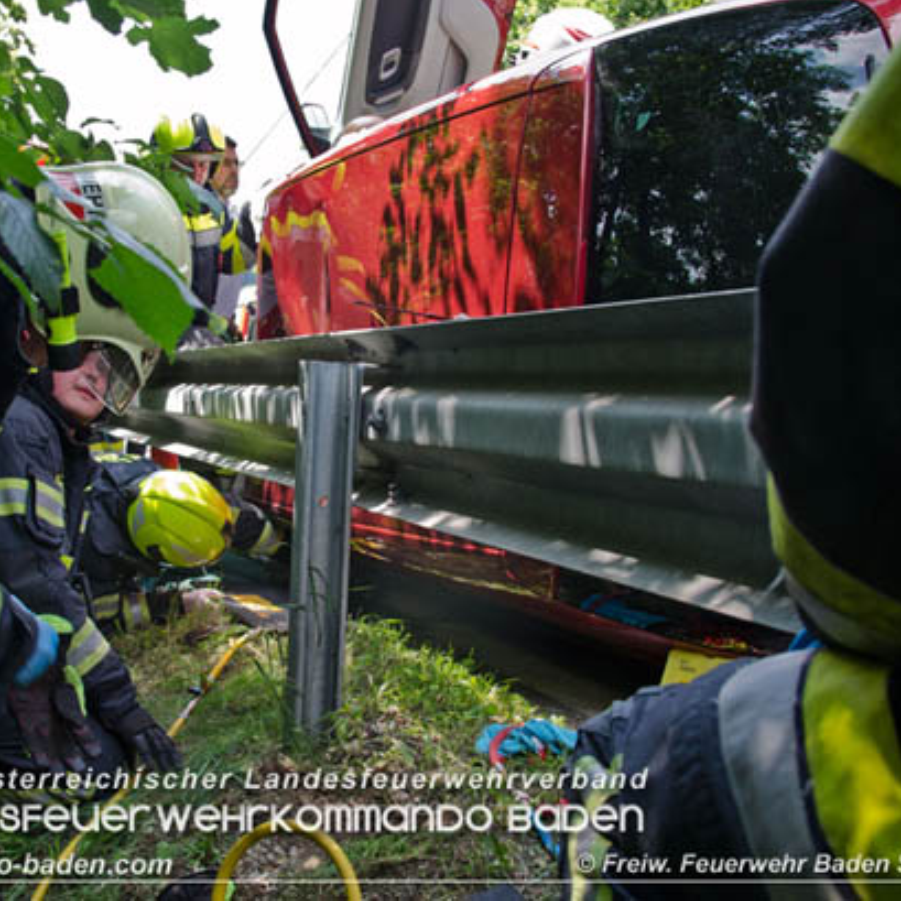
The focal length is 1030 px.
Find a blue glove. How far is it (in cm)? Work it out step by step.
Location: (51, 701)
Endpoints: (14, 598), (69, 769)
Size in the image = sqrt((69 - 14)^2 + (769 - 598)^2) = 180 px
Real size ≈ 21.7 cm
Depth = focal length * real size / size in the image = 1030 * 21.7 / 180 = 124.2 cm
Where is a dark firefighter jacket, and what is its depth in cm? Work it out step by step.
Location: (45, 534)
Endpoints: (14, 402), (102, 719)
Size in the image = sqrt((102 - 14)^2 + (719 - 402)^2) = 329 px
Real size ≈ 43.4 cm
Depth = focal length * real size / size in the image = 1030 * 43.4 / 329 = 135.9 cm
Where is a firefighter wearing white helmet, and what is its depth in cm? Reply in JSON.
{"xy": [51, 498], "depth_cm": 138.6}
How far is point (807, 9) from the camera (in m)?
1.214
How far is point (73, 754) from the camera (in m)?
1.283
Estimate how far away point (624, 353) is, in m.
0.868
